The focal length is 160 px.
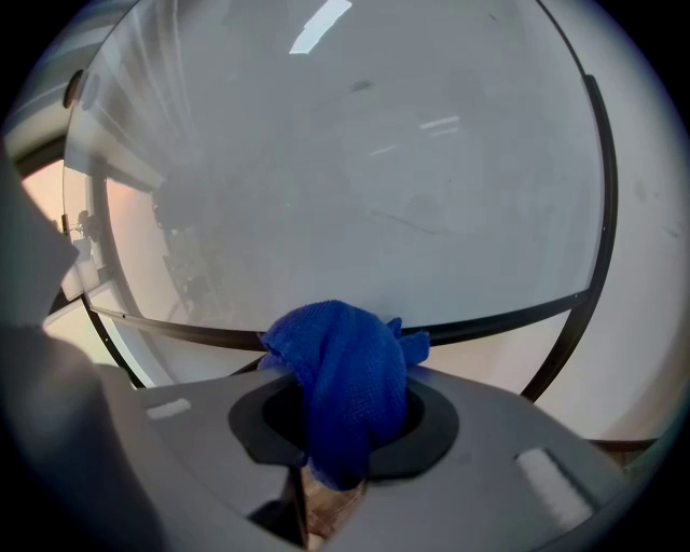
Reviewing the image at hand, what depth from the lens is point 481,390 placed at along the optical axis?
52 mm

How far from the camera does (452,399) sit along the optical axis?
2.05 inches

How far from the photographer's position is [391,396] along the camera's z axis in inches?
2.63

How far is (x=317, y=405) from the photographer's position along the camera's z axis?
0.07 meters

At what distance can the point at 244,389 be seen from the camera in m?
0.06

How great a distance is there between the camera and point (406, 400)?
0.219ft

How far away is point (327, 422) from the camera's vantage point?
0.06 meters

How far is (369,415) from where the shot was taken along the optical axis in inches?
2.40
